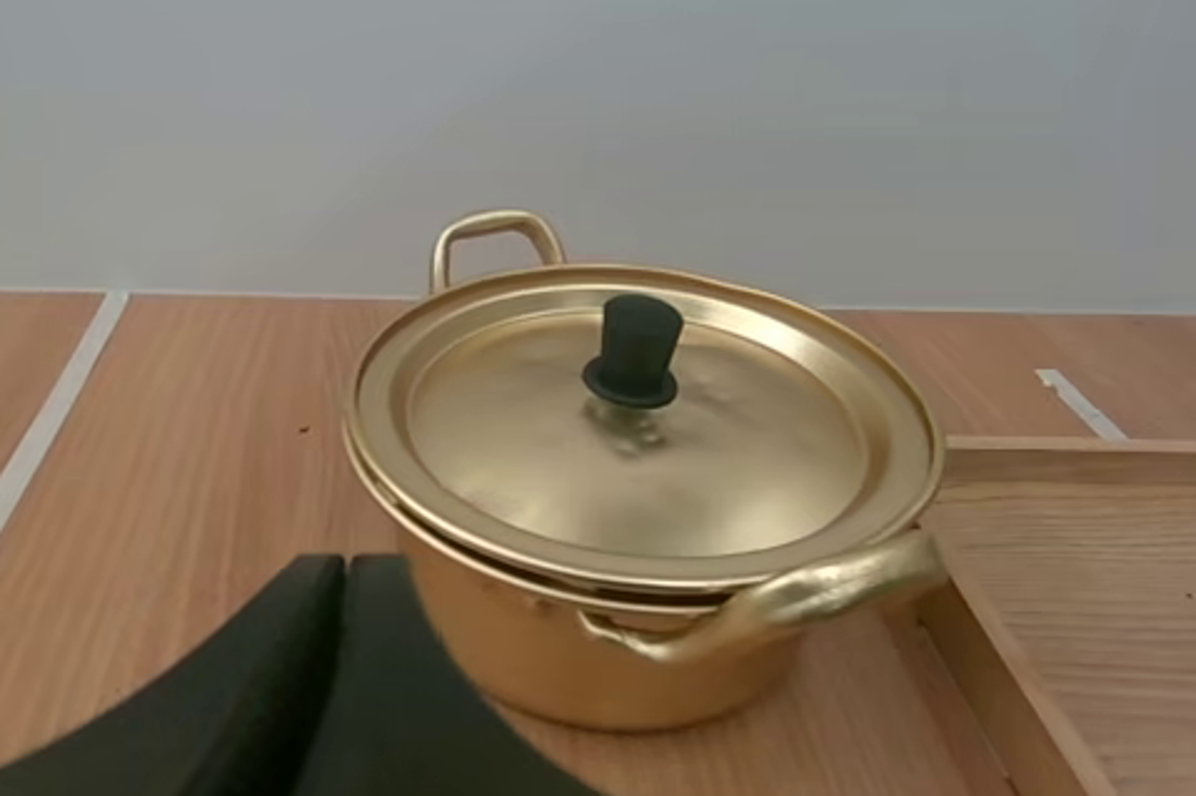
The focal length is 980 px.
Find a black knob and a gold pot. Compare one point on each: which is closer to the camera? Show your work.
Black knob: pixel (632, 345), depth ≈ 27.2 cm
Gold pot: pixel (640, 522), depth ≈ 24.2 cm
Depths: 24.2 < 27.2
Closer to the camera: gold pot
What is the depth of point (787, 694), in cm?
28.7
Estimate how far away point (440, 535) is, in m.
0.242
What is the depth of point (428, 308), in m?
0.336
